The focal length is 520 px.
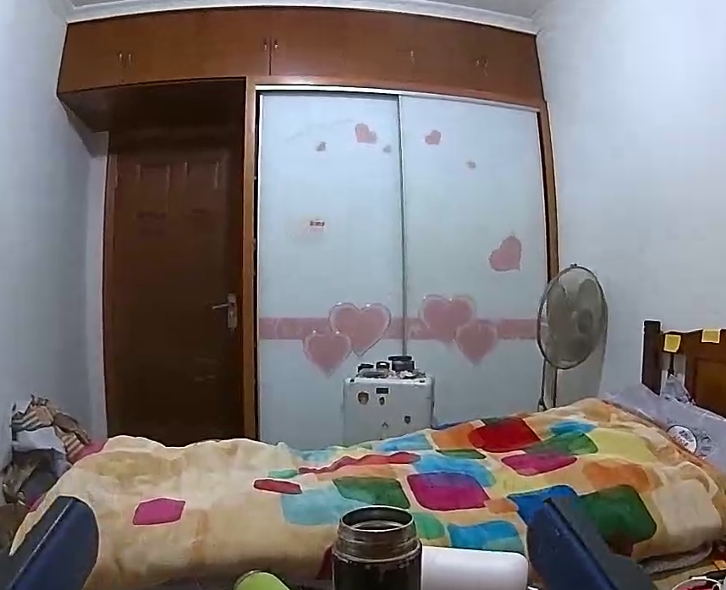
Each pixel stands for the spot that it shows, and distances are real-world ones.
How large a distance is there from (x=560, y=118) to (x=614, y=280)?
0.933 metres

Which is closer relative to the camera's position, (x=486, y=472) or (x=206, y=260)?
(x=486, y=472)

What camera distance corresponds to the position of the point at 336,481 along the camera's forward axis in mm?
990

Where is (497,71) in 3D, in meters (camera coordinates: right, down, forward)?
(0.746, -1.220, 2.587)

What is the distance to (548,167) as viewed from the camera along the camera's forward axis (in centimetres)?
260.5

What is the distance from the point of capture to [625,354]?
200.3 centimetres

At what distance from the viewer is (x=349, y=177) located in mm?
2477

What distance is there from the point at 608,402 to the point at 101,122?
2954 millimetres

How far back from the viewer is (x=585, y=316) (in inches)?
80.65

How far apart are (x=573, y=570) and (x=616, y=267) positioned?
7.453ft

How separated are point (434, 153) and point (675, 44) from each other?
1323mm

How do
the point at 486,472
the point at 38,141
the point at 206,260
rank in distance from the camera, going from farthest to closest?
the point at 206,260 > the point at 38,141 > the point at 486,472

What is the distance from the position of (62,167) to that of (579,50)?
8.877 feet

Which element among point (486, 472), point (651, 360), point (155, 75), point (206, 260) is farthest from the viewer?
point (206, 260)

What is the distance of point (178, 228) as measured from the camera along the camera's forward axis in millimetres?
2923

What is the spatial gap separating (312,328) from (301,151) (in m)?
0.856

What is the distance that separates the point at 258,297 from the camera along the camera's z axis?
2.398m

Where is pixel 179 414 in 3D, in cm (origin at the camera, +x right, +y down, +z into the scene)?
(-107.7, 69.3, 287.7)

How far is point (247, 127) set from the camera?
2369mm

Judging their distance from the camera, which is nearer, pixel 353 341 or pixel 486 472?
pixel 486 472

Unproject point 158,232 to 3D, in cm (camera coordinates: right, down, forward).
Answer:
(-119.7, -39.1, 290.7)

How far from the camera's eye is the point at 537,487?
1.031m

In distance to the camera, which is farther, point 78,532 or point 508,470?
point 508,470
